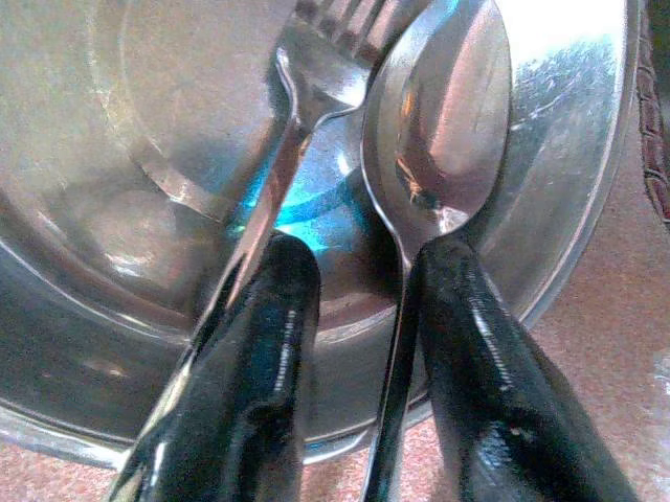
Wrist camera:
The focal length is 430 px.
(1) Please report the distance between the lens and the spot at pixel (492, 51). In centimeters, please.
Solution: Approx. 12.5 cm
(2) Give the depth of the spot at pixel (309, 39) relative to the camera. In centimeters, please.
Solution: Approx. 10.8 cm
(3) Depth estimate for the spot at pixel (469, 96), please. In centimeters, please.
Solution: Approx. 12.4 cm
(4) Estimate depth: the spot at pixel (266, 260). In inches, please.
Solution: Approx. 3.3 in
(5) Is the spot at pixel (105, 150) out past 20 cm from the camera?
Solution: No
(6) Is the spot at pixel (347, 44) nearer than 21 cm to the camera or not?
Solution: Yes
